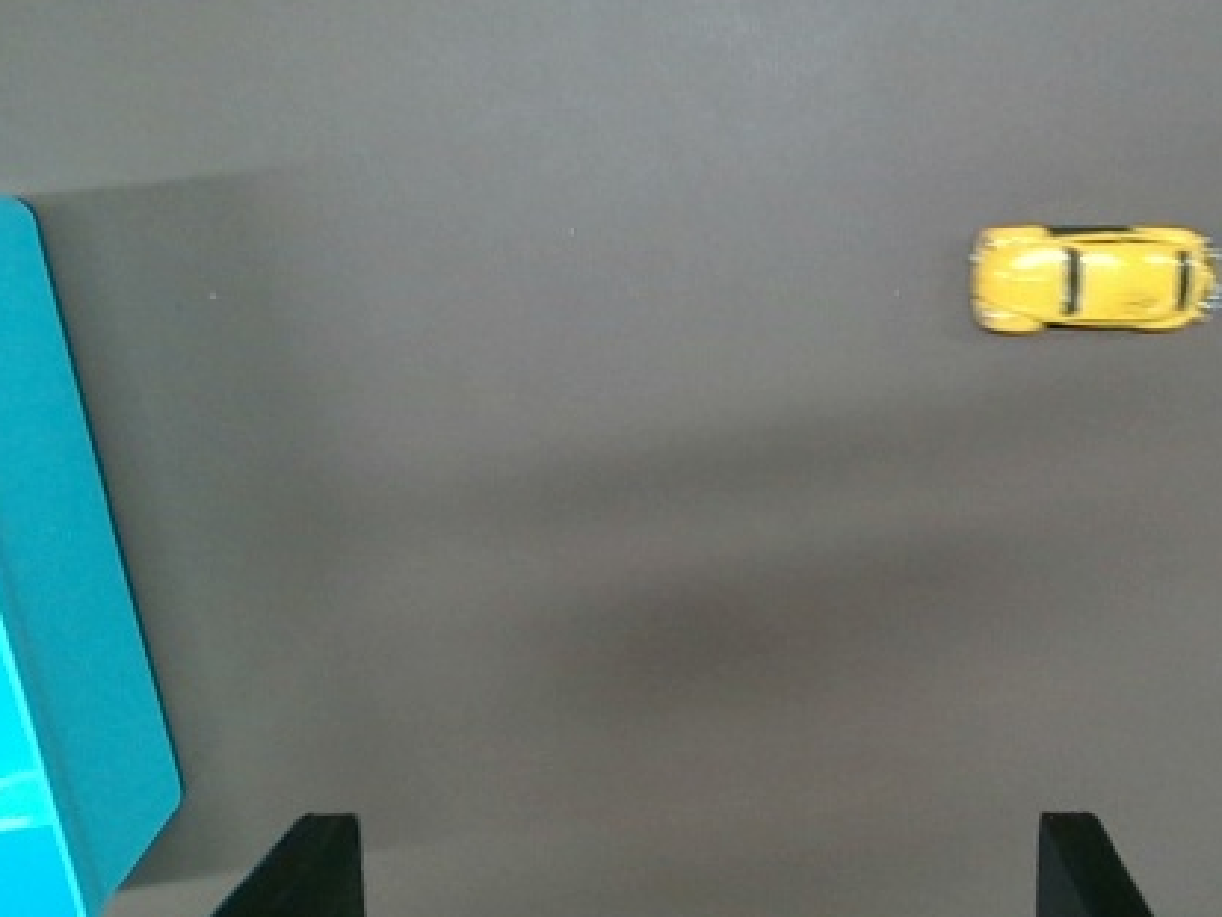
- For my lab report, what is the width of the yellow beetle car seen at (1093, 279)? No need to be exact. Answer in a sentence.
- Edge to edge, the yellow beetle car seen at (1093, 279) spans 44mm.
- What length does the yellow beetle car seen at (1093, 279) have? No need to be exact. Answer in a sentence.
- At its longest, the yellow beetle car seen at (1093, 279) measures roughly 113mm.
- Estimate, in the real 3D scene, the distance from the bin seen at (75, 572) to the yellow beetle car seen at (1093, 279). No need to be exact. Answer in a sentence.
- Measured in 3D, the distance from the bin seen at (75, 572) to the yellow beetle car seen at (1093, 279) is 461mm.
